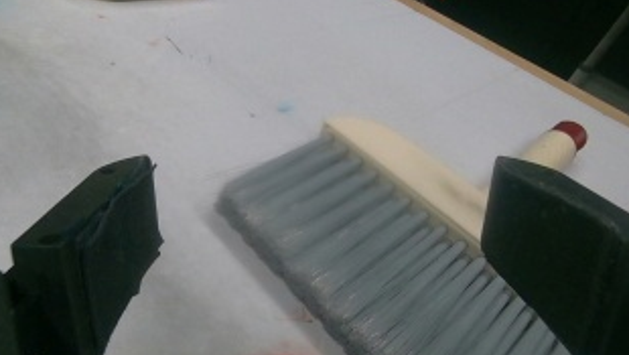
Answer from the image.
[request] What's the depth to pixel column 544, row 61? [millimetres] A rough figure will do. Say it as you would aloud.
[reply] One thousand six hundred twenty-one millimetres
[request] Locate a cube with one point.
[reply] Cube not visible
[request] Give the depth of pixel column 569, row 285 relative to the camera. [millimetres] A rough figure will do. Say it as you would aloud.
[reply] Eighty-one millimetres
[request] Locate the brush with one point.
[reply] column 394, row 238
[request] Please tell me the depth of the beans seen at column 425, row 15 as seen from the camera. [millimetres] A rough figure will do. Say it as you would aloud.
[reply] Beans not visible
